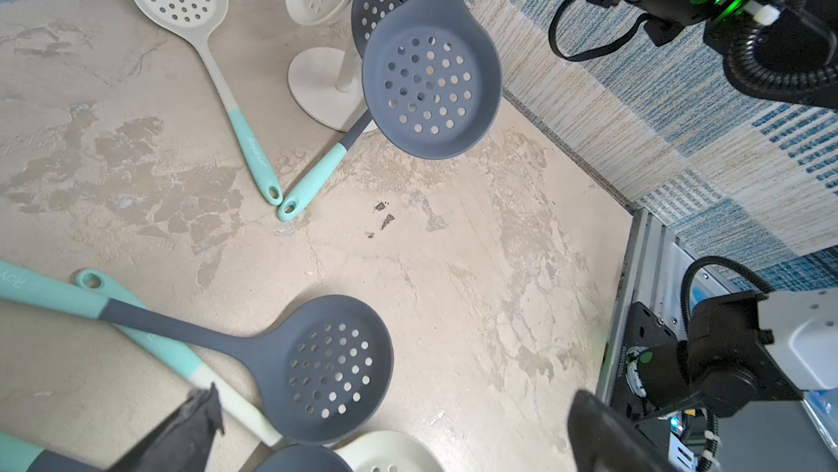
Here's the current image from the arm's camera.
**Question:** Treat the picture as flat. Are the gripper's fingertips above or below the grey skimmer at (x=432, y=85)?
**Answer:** The gripper's fingertips appear below the grey skimmer at (x=432, y=85) in the picture.

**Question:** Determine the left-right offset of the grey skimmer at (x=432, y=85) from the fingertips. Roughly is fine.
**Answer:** It's 3 cm to the right.

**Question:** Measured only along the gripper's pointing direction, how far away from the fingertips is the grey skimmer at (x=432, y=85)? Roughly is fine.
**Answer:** About 20 cm along the axis.

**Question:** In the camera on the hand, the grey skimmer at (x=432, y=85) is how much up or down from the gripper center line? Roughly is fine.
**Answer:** Looks like 4 cm up.

